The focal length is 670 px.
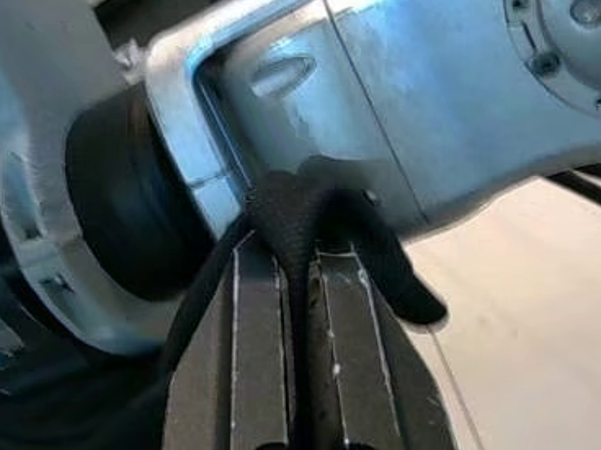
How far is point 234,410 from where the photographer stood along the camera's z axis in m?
0.07

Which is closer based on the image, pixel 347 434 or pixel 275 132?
pixel 347 434

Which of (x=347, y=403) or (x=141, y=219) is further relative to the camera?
(x=141, y=219)

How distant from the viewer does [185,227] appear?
0.12m

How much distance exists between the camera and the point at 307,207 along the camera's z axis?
3.41 inches

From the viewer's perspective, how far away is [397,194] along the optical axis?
13.0cm

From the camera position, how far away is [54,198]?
12.2 cm

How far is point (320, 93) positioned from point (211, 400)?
6.8 cm

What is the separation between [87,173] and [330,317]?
67 mm

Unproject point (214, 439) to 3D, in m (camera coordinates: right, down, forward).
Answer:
(-0.009, 0.021, 0.067)

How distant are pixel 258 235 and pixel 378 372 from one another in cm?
2.6

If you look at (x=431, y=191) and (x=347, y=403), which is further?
(x=431, y=191)

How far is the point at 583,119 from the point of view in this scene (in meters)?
0.12

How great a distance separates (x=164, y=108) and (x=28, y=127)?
0.03 meters

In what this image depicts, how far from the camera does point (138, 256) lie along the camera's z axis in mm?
126

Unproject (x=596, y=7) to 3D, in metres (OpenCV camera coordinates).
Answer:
(0.050, -0.037, 0.115)

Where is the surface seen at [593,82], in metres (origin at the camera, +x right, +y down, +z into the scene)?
(0.052, -0.026, 0.121)

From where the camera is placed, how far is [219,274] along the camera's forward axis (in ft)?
0.29

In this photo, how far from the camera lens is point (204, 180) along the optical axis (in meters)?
0.12

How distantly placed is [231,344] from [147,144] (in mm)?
58
